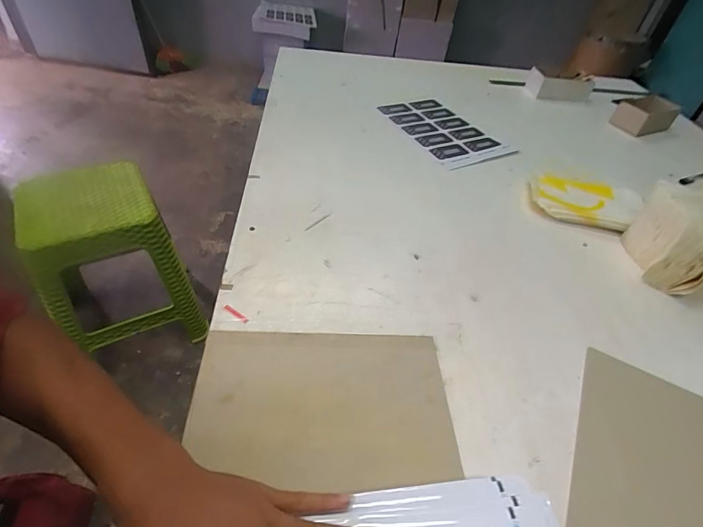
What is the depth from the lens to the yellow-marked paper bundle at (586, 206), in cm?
71.7
